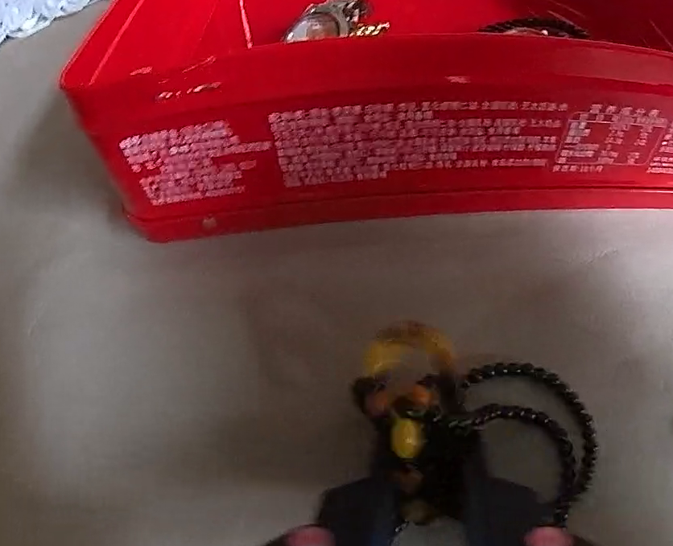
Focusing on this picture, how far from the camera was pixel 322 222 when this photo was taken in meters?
0.162

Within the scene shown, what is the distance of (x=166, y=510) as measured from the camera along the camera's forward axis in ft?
0.385

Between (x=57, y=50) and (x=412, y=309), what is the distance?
304 millimetres

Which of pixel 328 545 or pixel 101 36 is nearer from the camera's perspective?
pixel 328 545

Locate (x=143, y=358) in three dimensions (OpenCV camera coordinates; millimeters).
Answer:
(-60, 24, 143)

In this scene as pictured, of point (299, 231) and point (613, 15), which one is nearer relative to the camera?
point (299, 231)

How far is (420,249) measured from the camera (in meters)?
0.153

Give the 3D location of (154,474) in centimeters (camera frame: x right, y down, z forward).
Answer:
(-5.3, 5.3, 12.3)

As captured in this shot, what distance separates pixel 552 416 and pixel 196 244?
0.407 feet

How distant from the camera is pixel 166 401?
0.134m

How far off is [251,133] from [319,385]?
7.0 centimetres

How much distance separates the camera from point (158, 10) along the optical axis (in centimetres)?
17.9

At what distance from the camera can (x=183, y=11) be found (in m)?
0.208

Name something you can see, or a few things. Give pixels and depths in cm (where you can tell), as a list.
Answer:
- black bead necklace [555, 420]
- open red tin box [427, 163]: 14.0 cm

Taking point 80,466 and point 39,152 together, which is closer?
point 80,466

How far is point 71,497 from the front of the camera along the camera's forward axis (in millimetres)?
121

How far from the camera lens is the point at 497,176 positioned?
14.5cm

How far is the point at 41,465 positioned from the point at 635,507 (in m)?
0.175
